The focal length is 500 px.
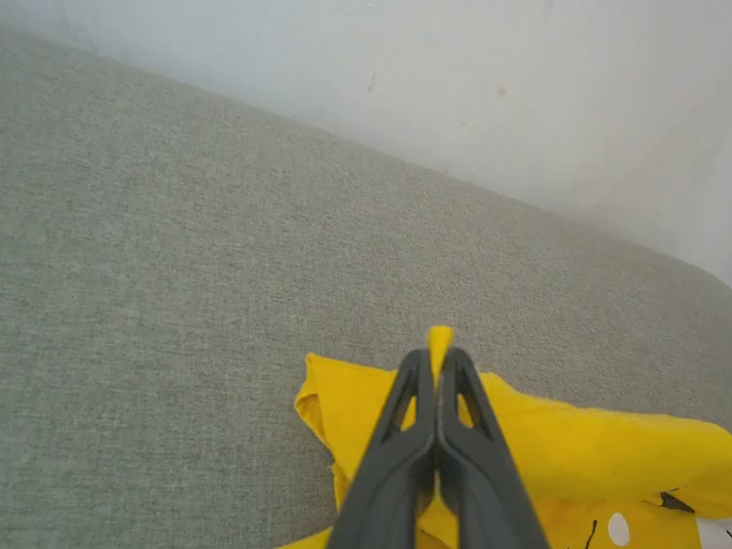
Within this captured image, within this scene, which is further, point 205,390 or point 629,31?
point 629,31

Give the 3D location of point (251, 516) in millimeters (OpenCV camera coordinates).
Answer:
(-43, 93, 201)

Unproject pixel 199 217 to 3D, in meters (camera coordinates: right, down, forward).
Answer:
(-0.087, -0.030, 0.291)

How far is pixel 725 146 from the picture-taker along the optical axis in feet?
1.907

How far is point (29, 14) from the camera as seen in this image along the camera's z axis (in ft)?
1.545

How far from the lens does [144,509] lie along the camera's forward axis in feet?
0.628

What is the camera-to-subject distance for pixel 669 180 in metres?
0.623

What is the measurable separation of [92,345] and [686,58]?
57.9 centimetres

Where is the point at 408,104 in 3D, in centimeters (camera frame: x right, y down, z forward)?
(4.6, -17.7, 53.5)

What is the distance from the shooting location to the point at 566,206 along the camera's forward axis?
0.654 m

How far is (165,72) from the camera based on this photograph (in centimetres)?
50.8

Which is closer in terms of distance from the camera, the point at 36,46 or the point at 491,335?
the point at 491,335

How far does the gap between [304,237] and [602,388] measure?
0.219m

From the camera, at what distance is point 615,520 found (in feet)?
0.846

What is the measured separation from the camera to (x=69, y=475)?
190 mm

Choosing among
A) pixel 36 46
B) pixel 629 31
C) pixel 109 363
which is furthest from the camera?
pixel 629 31

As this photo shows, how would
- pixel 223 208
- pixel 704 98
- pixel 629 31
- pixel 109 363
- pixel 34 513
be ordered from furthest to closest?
pixel 704 98
pixel 629 31
pixel 223 208
pixel 109 363
pixel 34 513

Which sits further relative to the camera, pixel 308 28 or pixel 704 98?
pixel 704 98

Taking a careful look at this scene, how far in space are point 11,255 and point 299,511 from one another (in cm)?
16.1

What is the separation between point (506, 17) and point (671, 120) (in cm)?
24.8

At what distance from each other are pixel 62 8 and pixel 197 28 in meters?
0.106

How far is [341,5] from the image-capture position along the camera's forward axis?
1.503ft

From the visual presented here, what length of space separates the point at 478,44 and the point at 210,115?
264 mm
